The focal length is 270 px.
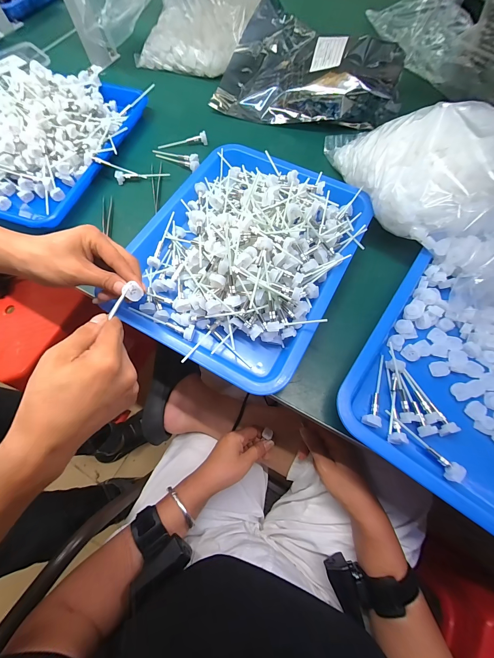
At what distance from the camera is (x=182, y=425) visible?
1.673 feet

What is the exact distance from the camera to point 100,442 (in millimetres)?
827

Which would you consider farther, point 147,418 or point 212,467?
point 147,418

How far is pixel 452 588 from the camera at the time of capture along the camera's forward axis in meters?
0.483

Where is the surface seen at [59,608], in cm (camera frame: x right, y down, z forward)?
(-20.2, 30.1, 28.8)

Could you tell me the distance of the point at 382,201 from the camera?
1.076ft

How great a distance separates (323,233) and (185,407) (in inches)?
15.29

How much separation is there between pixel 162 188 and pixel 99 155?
10.6cm

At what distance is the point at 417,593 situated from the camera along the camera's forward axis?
1.035ft

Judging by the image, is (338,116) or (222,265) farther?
(338,116)

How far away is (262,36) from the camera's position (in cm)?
52.5

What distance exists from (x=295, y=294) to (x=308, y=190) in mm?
177

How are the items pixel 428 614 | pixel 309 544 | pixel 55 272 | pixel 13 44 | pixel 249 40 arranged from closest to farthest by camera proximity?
pixel 55 272 < pixel 428 614 < pixel 309 544 < pixel 249 40 < pixel 13 44

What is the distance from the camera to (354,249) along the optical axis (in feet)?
1.158

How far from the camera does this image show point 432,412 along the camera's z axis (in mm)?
288

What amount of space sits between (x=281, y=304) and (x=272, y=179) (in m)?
0.172

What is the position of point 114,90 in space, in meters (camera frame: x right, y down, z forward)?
(-0.244, -0.442, 0.496)

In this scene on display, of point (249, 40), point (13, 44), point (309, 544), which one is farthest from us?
point (13, 44)

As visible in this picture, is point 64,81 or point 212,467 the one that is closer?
point 212,467

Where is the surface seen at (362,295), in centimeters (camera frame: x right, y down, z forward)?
(15.7, -4.6, 36.6)

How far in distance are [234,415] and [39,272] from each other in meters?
0.368

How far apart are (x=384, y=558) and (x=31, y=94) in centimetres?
82.2

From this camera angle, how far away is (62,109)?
42.5 cm
